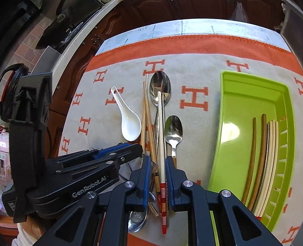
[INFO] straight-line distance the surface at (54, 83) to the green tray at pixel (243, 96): 55cm
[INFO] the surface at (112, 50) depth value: 35cm
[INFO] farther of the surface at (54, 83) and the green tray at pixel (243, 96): the surface at (54, 83)
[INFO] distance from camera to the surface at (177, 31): 27cm
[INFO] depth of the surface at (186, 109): 19cm
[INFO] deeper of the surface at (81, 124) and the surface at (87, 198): the surface at (81, 124)
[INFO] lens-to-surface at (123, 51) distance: 32cm
